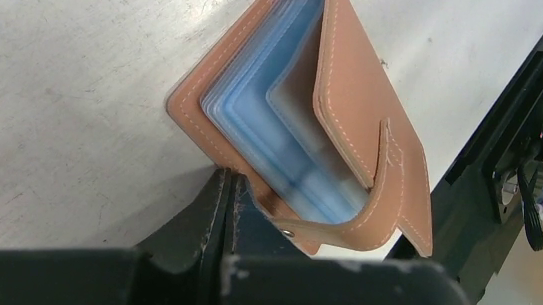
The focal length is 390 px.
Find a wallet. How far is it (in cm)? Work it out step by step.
Position in the image: (289, 104)
Edges: (240, 19), (356, 249)
Size in the image = √((356 - 240)² + (249 - 19)²) = 258 px
True size ≈ 8.9 cm
Distance from the camera = focal length · true size / size in the image = 390 · 8.9 / 258 = 13.5 cm
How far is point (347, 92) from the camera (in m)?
0.12
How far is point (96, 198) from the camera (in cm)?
12.5
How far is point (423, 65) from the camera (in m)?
0.23
